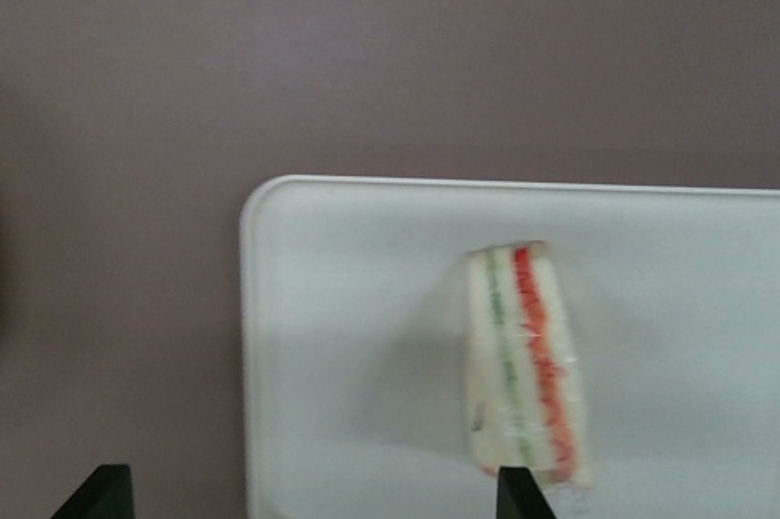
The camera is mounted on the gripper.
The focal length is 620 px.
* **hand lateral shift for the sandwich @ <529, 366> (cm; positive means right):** 10.1
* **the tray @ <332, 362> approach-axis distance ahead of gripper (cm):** 24.3
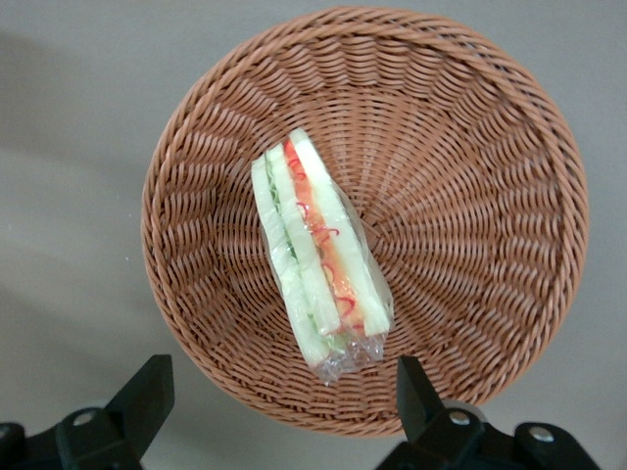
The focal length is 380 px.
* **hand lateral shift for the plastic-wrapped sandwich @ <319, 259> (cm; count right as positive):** 1.4
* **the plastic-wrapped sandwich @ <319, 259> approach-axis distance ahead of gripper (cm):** 4.7
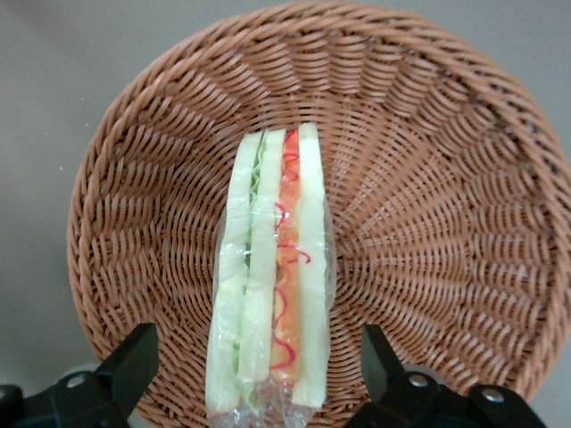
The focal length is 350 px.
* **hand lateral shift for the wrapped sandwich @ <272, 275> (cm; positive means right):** 0.5
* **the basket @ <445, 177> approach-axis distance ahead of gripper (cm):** 7.1
